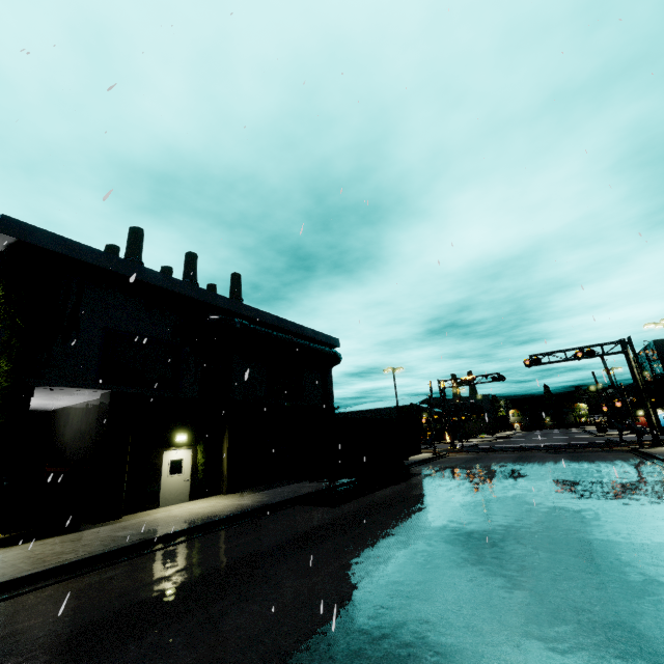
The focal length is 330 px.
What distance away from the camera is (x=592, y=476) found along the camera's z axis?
1659 centimetres

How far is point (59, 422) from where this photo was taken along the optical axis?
56.2 ft

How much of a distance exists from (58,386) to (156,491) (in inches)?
241

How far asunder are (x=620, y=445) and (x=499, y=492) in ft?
74.4

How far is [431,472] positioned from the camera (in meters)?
22.6

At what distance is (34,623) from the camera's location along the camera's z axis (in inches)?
232

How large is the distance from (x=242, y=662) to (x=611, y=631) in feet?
16.5

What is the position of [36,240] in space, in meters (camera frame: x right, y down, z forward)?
(-10.84, -3.37, 12.19)

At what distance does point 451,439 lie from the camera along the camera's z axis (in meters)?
43.3

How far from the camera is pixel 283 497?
15.3 metres

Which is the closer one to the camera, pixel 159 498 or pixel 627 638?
pixel 627 638

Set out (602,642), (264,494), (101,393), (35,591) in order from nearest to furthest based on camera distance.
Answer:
(602,642)
(35,591)
(101,393)
(264,494)

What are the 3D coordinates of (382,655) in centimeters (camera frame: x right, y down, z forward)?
(67, 427, 439)

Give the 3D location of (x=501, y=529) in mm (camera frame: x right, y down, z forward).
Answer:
(4738, 5521, 9273)

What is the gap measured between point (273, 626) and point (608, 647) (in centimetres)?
461

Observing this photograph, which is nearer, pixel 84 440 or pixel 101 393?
pixel 101 393

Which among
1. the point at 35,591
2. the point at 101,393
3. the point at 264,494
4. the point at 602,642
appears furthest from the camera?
the point at 264,494

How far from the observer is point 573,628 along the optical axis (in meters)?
4.67

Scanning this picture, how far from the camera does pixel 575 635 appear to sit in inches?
178

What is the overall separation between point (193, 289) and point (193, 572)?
13.1m

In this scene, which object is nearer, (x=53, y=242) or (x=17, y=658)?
(x=17, y=658)

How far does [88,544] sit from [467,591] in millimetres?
10422

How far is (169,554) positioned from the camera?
915 cm
